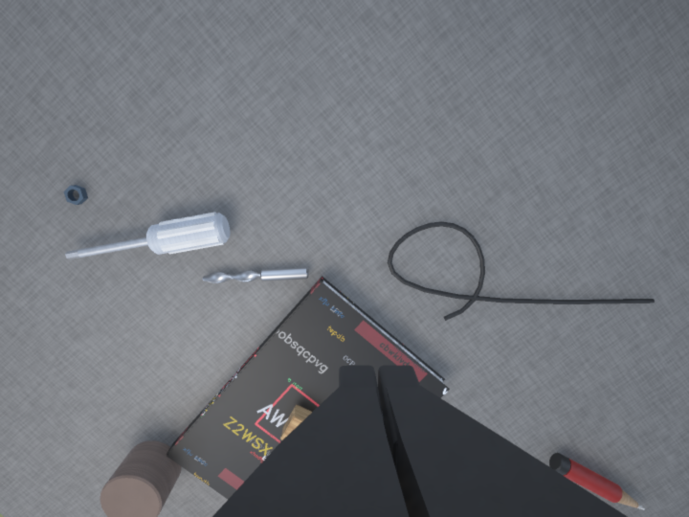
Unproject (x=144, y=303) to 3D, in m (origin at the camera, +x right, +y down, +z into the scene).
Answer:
(-0.161, 0.036, 0.340)

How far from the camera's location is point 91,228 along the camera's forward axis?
12.87 inches

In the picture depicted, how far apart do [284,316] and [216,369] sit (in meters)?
0.074

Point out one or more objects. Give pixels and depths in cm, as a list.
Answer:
- marker [590, 481]: 35.9 cm
- screwdriver [170, 236]: 30.5 cm
- cylinder [141, 482]: 32.4 cm
- nut [71, 197]: 31.8 cm
- book [287, 383]: 33.7 cm

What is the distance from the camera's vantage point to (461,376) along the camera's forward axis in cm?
35.5

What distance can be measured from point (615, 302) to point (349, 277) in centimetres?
21.3

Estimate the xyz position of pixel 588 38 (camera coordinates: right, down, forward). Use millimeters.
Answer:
(173, -155, 299)

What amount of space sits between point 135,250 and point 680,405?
470 mm

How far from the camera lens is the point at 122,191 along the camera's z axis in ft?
1.053

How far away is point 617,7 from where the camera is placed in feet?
0.968

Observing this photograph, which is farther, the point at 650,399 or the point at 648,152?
the point at 650,399

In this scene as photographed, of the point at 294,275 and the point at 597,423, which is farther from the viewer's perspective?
the point at 597,423

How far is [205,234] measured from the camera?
0.305 metres

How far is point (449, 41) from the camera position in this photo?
0.982 feet

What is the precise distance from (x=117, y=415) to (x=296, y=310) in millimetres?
186

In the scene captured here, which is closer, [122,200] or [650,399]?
[122,200]

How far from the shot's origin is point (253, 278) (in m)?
0.329

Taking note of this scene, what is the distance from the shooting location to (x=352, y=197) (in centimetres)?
32.2
